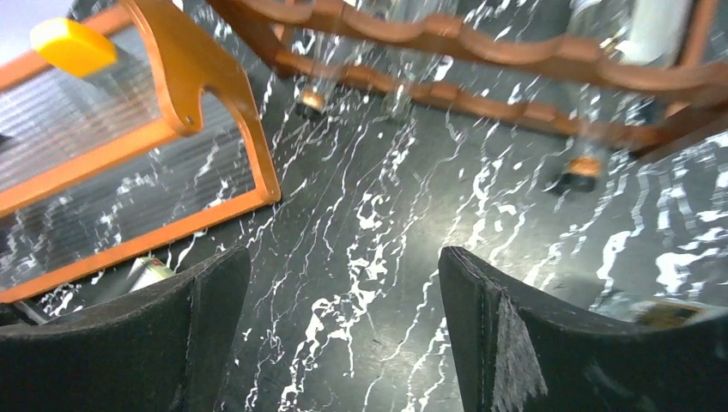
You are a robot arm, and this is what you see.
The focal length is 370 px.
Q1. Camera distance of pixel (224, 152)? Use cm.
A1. Roughly 47.6 cm.

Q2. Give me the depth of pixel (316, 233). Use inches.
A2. Roughly 17.2 in.

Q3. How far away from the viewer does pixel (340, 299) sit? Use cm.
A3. Roughly 42.2 cm.

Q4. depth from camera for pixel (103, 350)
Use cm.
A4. Roughly 6.4 cm.

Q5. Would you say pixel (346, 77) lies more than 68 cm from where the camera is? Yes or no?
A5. No.

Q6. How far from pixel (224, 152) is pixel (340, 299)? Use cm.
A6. Roughly 23.8 cm.

